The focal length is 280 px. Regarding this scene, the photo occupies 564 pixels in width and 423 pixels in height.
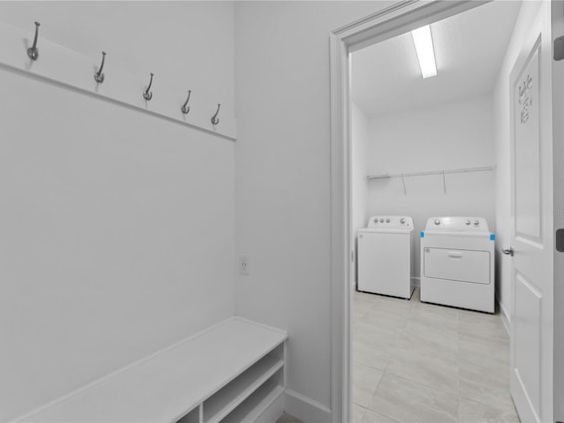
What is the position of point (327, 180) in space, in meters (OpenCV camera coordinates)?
(0.22, -0.15, 1.38)

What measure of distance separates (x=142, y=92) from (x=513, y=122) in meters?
1.94

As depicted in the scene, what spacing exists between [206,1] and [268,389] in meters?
2.13

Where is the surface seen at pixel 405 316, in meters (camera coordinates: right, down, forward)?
(1.24, 1.06, 2.85)

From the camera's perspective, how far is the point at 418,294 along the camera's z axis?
3612mm

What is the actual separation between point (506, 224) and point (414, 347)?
4.69 feet

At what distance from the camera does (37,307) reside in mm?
908

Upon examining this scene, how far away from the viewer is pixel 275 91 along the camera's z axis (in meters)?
1.54

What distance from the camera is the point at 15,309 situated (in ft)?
2.83

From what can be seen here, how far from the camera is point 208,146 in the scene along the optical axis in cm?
151

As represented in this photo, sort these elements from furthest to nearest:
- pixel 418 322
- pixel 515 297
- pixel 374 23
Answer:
pixel 418 322 → pixel 515 297 → pixel 374 23

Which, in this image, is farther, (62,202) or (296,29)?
(296,29)

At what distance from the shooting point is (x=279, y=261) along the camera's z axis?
1524 mm

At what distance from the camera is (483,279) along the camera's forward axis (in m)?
2.97

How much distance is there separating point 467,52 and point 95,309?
11.2 ft

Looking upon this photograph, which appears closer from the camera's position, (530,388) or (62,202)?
(62,202)

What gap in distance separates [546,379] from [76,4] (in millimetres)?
2301

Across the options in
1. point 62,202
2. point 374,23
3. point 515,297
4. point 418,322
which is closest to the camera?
point 62,202

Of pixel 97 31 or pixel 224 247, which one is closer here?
pixel 97 31

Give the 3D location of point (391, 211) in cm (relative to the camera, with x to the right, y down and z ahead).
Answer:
(158, -1, 409)

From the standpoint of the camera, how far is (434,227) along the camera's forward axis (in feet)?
11.8

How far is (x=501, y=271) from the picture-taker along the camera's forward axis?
9.62ft

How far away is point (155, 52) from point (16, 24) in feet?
1.67
